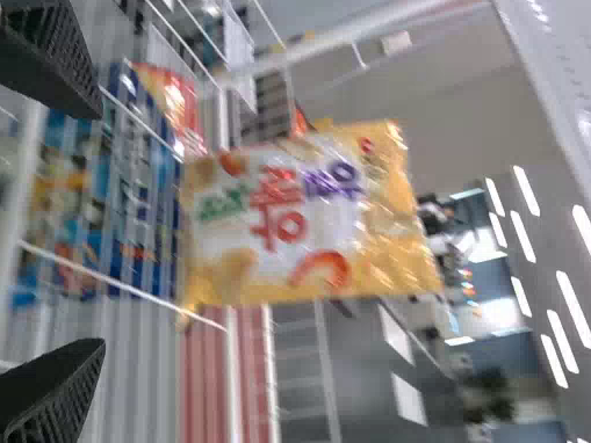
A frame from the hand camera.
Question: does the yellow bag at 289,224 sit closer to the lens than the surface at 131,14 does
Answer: Yes.

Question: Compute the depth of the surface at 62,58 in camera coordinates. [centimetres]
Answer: About 12 centimetres from the camera.

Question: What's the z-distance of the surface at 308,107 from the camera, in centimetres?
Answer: That's 204 centimetres.

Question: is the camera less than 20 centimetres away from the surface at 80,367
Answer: Yes.

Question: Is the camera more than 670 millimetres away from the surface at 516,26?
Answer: No.

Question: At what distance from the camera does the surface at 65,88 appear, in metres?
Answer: 0.13 metres, roughly.

